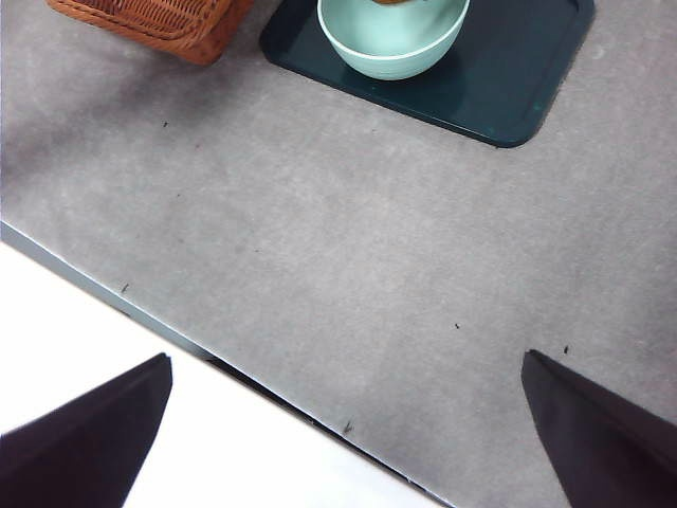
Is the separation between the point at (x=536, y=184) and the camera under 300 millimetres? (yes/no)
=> No.
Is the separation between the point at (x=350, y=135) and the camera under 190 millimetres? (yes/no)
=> No.
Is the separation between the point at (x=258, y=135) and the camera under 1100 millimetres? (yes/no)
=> Yes.
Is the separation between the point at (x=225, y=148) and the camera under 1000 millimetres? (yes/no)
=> Yes.
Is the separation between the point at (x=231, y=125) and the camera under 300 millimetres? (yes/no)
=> No.
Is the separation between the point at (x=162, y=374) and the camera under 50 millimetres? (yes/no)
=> No.
